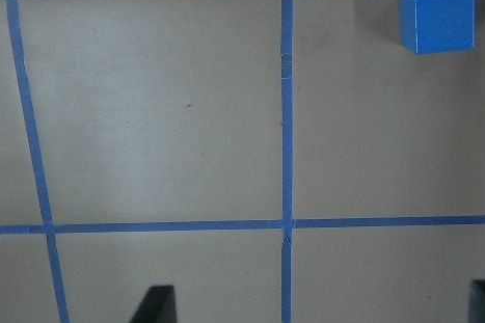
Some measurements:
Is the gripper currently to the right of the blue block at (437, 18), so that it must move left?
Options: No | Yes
No
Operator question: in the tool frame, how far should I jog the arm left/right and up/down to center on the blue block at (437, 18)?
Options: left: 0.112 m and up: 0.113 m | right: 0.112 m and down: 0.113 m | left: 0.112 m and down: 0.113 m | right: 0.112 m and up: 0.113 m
right: 0.112 m and up: 0.113 m
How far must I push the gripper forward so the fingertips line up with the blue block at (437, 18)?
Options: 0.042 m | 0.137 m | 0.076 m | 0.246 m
0.246 m
